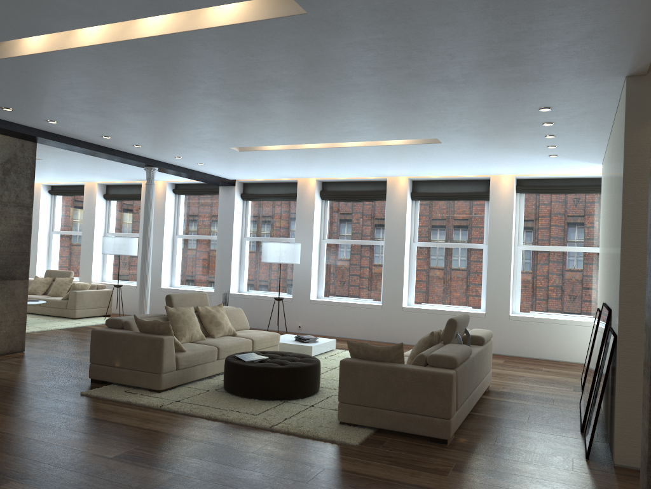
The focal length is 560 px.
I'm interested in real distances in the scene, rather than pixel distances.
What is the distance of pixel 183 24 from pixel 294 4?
86 cm

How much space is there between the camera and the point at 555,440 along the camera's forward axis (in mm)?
4882

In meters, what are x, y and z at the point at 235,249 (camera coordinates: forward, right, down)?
(11.76, -1.88, 0.10)

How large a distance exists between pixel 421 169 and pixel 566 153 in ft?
7.90

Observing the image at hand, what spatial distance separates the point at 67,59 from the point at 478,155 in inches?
208

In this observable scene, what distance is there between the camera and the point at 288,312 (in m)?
11.1

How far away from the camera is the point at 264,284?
11707 millimetres

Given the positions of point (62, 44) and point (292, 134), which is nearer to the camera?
point (62, 44)

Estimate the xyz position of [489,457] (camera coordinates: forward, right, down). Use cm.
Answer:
(437, 127, 165)

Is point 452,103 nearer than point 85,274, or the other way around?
point 452,103

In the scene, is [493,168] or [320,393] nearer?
[320,393]

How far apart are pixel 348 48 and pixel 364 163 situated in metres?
4.87

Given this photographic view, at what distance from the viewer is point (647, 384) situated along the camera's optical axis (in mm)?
2540

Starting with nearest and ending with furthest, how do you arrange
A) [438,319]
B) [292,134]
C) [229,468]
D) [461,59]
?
[229,468], [461,59], [292,134], [438,319]

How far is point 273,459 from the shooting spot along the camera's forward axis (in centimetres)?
411

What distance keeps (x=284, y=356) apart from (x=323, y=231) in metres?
5.03

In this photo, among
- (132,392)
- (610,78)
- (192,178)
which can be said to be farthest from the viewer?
(192,178)

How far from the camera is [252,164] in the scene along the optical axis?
9.47m

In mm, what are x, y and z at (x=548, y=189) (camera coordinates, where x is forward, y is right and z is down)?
(9446, 3744, -921)

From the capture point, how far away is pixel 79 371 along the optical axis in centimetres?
672

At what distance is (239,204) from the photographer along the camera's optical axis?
11.8 metres

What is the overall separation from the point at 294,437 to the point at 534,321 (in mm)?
5908

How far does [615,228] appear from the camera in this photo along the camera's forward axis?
16.3 feet
